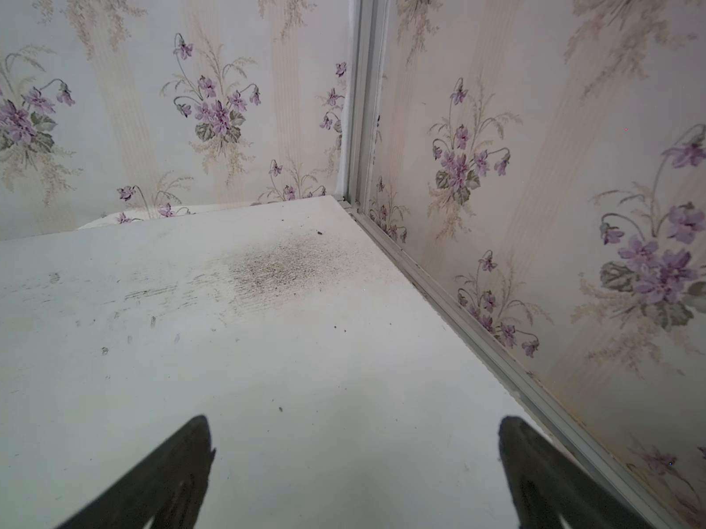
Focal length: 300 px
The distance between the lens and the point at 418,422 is 22 centimeters.
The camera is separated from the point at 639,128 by 21 centimeters.
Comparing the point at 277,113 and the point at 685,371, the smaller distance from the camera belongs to the point at 685,371.
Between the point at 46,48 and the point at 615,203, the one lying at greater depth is the point at 46,48.
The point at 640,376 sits 24 centimeters from the camera.
